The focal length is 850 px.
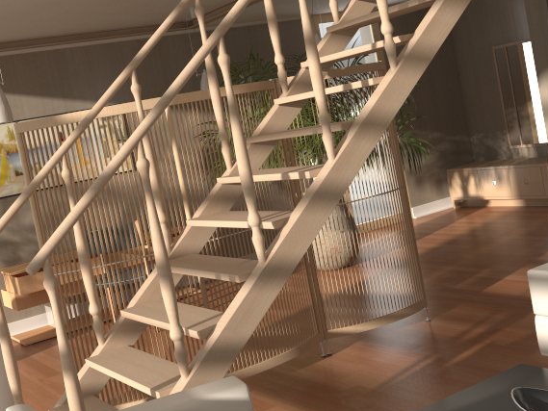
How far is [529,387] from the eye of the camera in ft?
10.2

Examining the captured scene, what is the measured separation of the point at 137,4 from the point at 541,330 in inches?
164

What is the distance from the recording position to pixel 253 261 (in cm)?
369

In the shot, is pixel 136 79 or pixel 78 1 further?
pixel 78 1

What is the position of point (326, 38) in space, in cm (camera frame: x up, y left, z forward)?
(93, -29, 471)

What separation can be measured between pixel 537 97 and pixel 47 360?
5.75m

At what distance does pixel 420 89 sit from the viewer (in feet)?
31.8

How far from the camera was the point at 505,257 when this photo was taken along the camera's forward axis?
22.1ft

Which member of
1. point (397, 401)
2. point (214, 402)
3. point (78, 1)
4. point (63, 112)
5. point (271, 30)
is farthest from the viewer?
point (63, 112)

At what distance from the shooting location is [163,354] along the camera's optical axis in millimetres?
5806

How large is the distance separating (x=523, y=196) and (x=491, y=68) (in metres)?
1.64

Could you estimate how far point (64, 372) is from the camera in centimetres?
302

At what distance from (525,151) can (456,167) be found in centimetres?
77

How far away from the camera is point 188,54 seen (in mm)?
8221

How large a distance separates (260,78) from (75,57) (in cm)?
169

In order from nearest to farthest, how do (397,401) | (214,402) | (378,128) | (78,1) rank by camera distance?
(214,402) < (378,128) < (397,401) < (78,1)

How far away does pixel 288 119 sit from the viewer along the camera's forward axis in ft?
14.9

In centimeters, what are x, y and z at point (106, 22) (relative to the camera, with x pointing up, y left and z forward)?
(156, 143, 725)

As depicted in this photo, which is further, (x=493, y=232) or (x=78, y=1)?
(x=493, y=232)

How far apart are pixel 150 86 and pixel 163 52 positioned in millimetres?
355

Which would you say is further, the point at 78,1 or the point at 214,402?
the point at 78,1

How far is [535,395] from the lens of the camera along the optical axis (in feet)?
9.27

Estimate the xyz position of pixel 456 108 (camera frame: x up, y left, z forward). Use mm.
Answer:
(1147, -2158, 9986)
